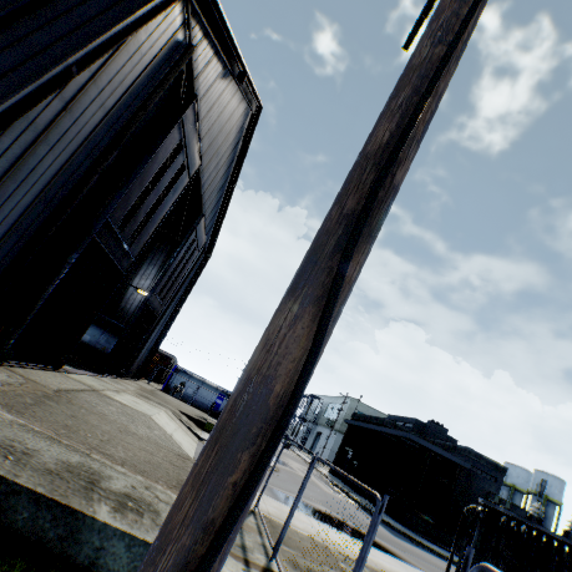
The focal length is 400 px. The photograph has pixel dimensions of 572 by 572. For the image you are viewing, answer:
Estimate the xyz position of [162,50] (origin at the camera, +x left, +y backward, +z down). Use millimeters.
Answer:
(3341, -11418, -6506)

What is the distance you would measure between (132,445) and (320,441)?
183 ft

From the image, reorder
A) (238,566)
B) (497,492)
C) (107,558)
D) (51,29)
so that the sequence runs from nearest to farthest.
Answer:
(107,558)
(238,566)
(51,29)
(497,492)

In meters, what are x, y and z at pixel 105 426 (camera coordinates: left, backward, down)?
(4.40, -10.20, 3.48)

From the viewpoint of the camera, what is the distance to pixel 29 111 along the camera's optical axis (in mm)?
8070

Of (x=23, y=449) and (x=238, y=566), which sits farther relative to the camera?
(x=238, y=566)

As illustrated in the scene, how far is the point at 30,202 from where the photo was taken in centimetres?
968

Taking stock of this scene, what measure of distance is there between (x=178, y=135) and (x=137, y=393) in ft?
45.8

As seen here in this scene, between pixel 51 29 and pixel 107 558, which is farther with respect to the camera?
pixel 51 29

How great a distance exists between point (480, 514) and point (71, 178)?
13151 millimetres

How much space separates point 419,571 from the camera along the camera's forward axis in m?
14.1

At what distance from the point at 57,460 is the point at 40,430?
1.38 meters

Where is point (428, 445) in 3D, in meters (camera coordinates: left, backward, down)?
(-10.80, -29.08, 12.01)

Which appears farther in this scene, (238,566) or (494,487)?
(494,487)

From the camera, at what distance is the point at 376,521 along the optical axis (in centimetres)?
498

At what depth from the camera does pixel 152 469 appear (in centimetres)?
840

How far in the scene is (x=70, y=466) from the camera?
6.32 metres

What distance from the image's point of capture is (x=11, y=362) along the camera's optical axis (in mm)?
12187

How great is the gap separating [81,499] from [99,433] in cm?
424

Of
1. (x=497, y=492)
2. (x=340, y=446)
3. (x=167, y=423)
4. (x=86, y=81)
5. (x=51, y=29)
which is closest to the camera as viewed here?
(x=51, y=29)

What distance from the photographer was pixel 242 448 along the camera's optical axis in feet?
3.83

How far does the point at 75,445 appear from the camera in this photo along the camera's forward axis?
751 cm

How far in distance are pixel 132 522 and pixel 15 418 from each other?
3549 mm
